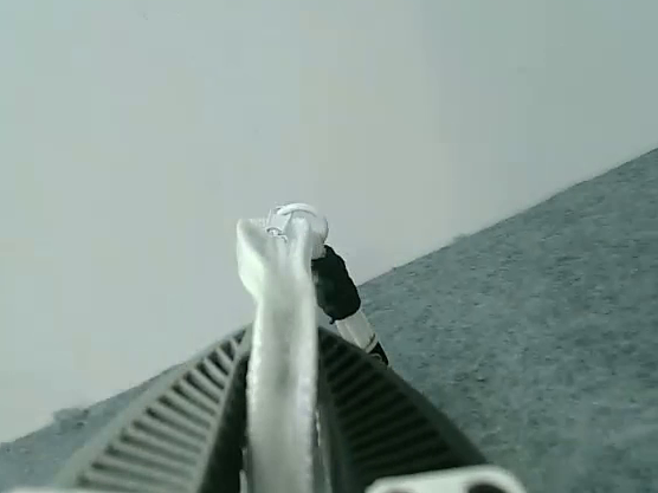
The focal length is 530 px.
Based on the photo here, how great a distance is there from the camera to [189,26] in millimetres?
407

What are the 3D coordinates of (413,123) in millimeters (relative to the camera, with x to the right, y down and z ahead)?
(73, -107, 465)

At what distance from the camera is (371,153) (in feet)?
1.55

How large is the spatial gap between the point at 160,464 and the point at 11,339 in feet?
1.67

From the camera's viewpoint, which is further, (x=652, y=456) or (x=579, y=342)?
(x=579, y=342)

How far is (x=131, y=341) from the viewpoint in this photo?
1.640 ft

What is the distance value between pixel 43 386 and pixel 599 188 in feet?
1.68

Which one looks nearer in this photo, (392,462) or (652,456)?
(392,462)

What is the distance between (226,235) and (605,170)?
1.055 ft

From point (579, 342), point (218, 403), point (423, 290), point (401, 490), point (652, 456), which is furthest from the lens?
point (423, 290)

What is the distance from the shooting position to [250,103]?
43.8cm

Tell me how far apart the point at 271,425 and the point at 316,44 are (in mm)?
375

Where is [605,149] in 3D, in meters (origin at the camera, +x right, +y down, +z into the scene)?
(0.230, -0.081, 0.451)

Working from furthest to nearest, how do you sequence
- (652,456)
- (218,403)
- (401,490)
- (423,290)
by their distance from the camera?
1. (423,290)
2. (652,456)
3. (218,403)
4. (401,490)

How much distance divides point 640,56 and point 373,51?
23.4 cm

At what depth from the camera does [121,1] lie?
394 mm

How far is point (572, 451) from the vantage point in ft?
0.86

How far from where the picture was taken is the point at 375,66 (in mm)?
439

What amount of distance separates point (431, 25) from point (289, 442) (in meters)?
0.40

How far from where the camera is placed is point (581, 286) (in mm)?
340

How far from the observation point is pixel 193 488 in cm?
7.7

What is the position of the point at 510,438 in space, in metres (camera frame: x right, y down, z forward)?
(0.094, 0.099, 0.280)

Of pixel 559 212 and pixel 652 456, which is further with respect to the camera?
pixel 559 212
